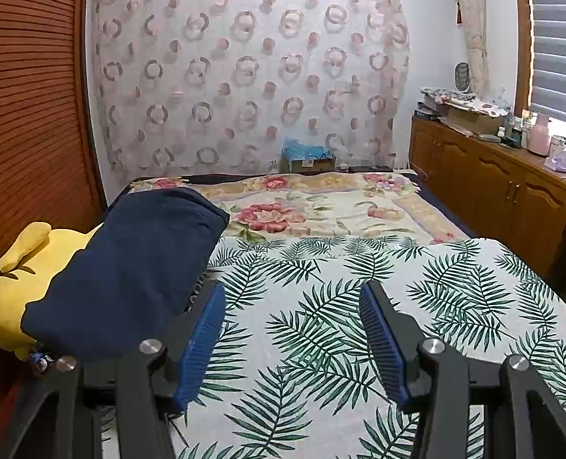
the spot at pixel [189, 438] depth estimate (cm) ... 22.2
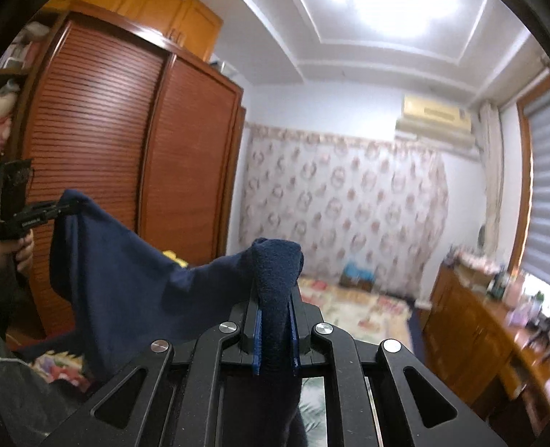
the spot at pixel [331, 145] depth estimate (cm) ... 215.1
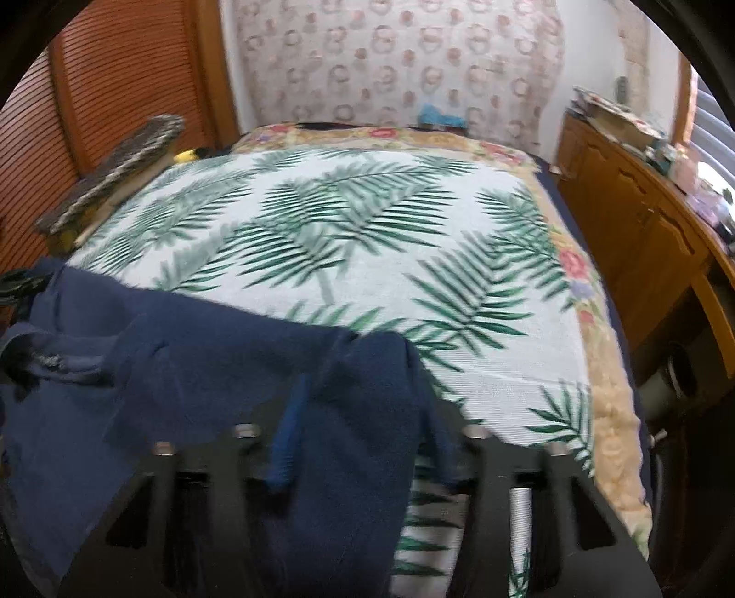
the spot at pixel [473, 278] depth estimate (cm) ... 16.3
